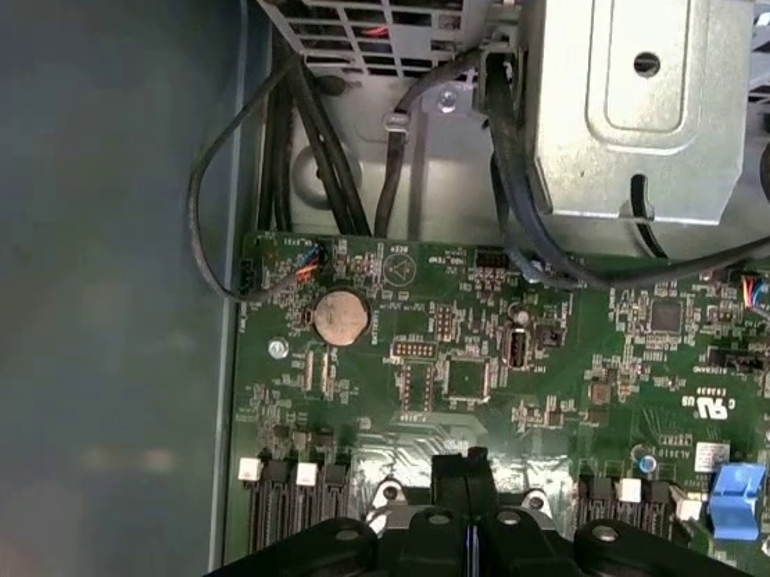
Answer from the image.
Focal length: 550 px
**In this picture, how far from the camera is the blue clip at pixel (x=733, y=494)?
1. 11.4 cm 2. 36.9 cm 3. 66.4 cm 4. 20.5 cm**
4

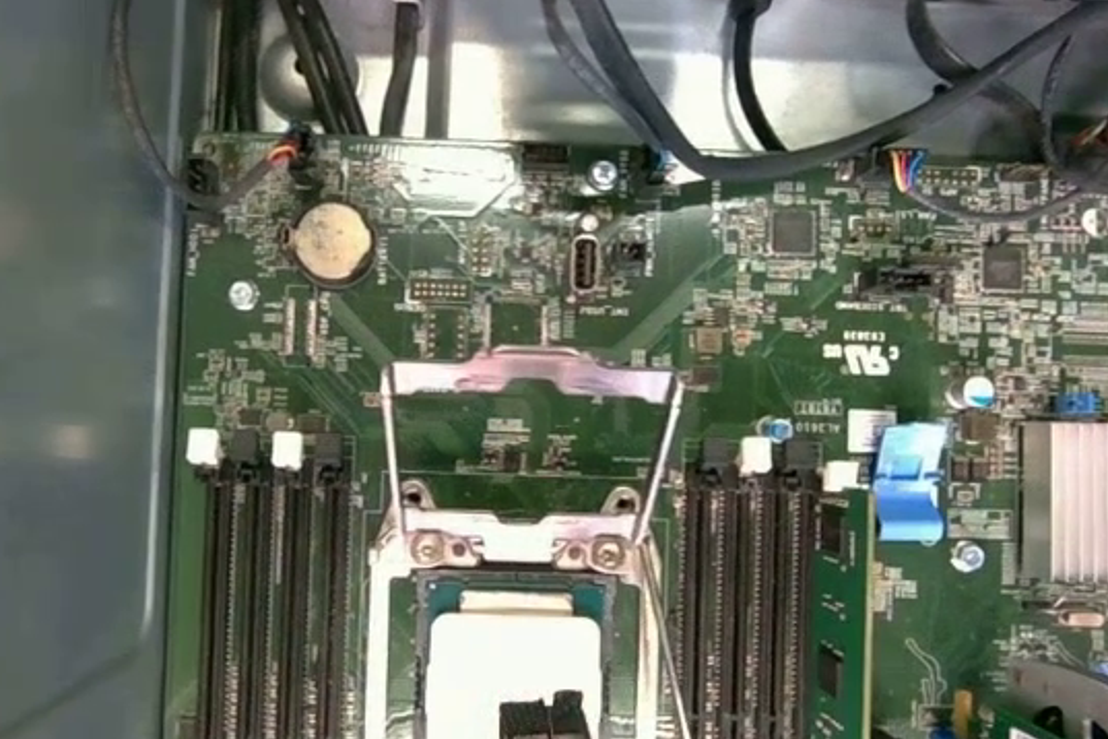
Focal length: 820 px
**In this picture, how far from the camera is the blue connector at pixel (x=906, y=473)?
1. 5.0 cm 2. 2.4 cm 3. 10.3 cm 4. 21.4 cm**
4

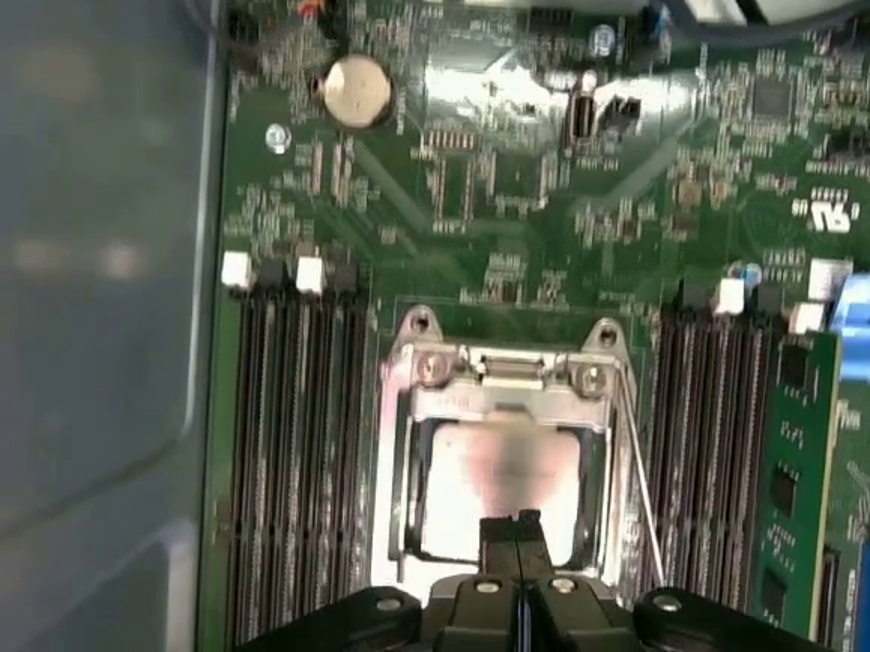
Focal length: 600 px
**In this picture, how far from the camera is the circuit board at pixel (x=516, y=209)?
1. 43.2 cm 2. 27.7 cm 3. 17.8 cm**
3

